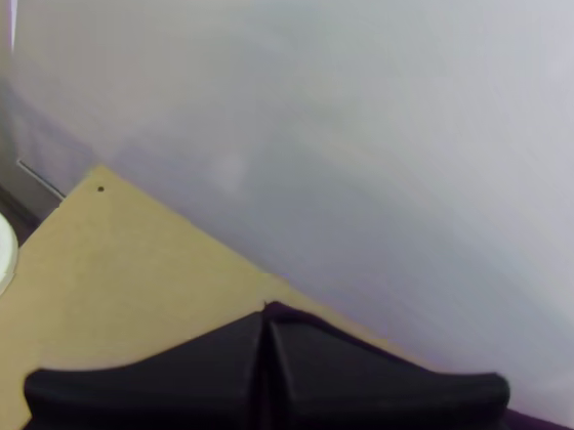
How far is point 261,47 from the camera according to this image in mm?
345

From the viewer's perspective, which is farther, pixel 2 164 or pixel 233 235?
pixel 2 164

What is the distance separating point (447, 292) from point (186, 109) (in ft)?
1.462

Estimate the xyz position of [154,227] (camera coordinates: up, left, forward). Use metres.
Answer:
(-0.013, 0.140, 0.355)

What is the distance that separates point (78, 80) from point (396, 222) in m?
0.519

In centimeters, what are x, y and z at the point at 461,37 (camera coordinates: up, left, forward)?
(16.1, -16.0, 26.3)

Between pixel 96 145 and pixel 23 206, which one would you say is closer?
pixel 96 145

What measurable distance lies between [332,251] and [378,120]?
21.6 centimetres

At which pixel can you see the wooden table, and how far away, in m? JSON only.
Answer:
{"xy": [115, 263], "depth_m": 0.316}

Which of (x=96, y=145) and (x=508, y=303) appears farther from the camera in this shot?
(x=96, y=145)

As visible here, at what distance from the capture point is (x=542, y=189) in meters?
0.319

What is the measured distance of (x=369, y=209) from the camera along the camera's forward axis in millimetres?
434

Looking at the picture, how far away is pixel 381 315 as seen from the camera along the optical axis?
1.812 ft

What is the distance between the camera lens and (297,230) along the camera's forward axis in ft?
1.647

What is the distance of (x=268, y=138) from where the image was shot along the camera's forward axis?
0.421 m

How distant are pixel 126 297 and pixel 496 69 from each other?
40.9 cm

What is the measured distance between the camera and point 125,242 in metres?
0.332

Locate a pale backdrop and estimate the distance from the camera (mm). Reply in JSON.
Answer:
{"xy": [370, 129], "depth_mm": 364}

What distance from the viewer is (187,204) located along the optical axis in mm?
551

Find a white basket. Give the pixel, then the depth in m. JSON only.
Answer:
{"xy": [2, 254], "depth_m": 0.255}
